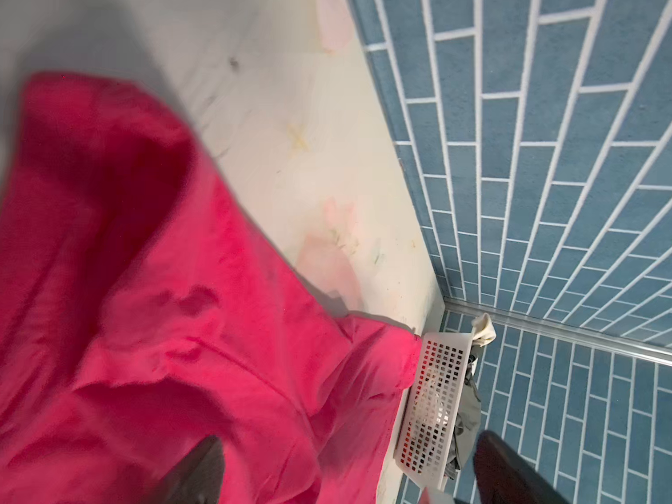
Input: Checking: how far is pixel (347,65) from my camera right now? [inches] Return JSON.
Output: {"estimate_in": 10.4}
Input: Check if pixel (255,327) is closer to camera than pixel (528,293). Return JSON.
Output: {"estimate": true}
Input: Is the distance from the camera to pixel (10,39) greater than the distance to pixel (504,305)? Return JSON.
Output: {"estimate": false}
Input: How much distance separates the camera from pixel (361,349)? [inches] Return JSON.
Output: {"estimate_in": 14.3}
